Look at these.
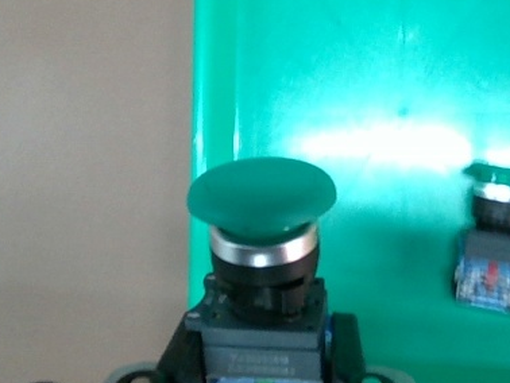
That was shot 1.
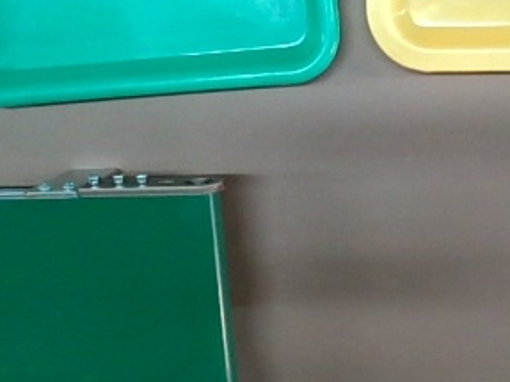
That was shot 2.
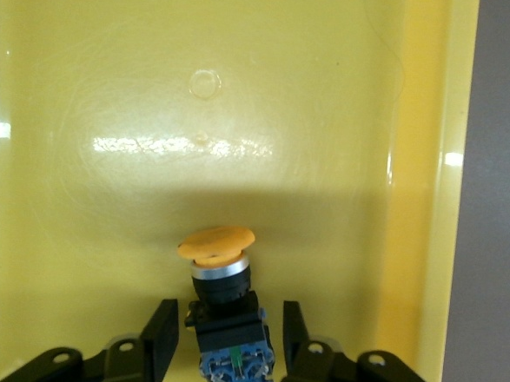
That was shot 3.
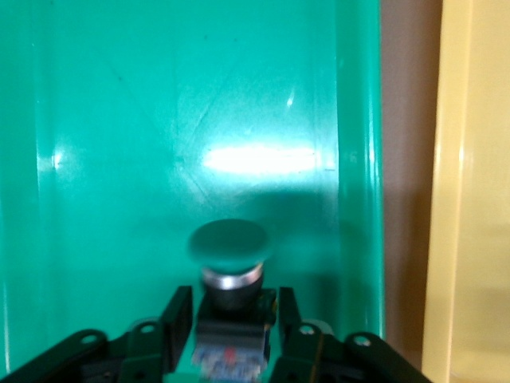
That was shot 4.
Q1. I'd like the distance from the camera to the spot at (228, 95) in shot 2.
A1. 45.6 cm

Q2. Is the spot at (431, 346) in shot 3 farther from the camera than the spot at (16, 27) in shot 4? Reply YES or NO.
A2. NO

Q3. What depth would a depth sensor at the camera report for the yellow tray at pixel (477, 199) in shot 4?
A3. 18.5 cm

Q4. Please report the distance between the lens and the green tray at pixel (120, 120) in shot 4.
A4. 21.1 cm

